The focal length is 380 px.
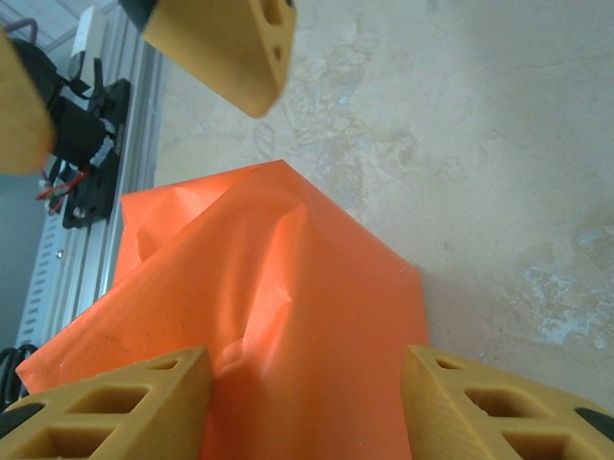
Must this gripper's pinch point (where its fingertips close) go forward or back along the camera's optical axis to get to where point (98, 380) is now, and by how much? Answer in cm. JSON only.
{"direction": "back", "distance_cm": 2.1}

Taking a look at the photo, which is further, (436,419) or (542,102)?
(542,102)

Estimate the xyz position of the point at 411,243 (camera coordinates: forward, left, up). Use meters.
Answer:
(0.243, -0.068, -0.010)

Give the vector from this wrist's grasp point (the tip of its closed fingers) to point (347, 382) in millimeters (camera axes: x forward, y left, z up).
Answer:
(13, -12, -10)

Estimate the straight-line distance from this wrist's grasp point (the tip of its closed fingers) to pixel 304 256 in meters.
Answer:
0.027

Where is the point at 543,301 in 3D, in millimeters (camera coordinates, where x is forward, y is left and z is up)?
(199, -127, -39)

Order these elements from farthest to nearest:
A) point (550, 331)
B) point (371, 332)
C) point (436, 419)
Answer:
point (550, 331) > point (371, 332) > point (436, 419)

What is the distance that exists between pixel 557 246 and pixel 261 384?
192 millimetres

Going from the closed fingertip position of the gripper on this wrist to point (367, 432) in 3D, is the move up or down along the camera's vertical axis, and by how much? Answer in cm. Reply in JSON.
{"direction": "down", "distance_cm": 2.7}

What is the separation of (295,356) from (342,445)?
0.103ft

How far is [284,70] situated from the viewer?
12.4cm

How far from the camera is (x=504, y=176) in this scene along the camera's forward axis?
0.231 meters

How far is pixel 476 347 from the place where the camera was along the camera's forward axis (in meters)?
0.205

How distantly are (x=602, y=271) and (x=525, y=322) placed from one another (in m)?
0.045

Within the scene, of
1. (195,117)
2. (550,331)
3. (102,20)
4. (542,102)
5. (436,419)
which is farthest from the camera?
(102,20)

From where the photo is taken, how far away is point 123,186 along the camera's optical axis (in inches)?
15.90

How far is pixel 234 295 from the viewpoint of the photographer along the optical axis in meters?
0.097

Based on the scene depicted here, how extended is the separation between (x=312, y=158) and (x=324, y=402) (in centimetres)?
23.2

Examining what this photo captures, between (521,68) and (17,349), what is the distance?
0.505 meters

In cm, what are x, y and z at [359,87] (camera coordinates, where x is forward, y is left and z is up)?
(30.9, -4.5, 11.5)

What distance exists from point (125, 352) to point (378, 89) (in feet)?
0.891

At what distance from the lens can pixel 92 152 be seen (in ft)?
1.391

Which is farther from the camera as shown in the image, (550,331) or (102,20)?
(102,20)

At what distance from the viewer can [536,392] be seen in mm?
68

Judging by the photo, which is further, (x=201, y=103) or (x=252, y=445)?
(x=201, y=103)

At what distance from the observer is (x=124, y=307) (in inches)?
3.58

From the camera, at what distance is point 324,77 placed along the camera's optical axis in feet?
1.086
